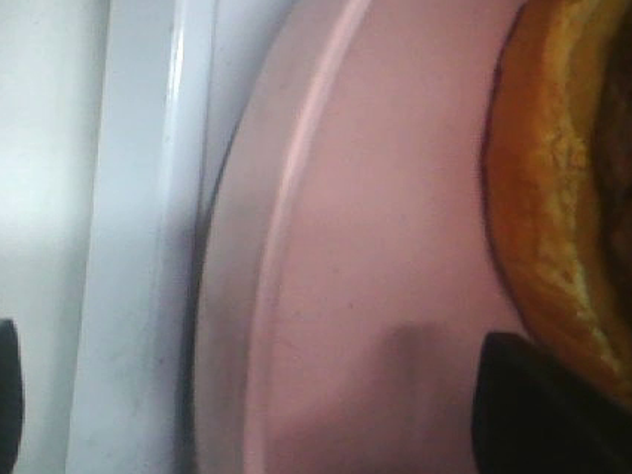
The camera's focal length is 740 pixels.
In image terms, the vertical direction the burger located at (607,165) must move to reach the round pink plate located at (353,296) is down.
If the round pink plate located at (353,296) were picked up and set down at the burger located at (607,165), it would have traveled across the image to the right.
